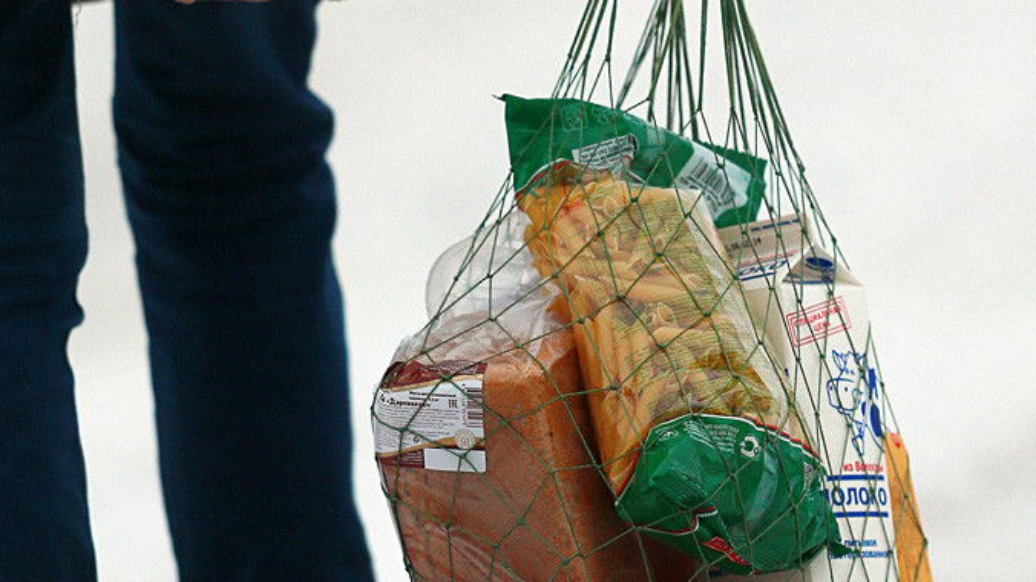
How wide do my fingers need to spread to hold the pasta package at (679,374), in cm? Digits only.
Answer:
10
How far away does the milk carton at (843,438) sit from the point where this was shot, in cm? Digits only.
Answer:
173
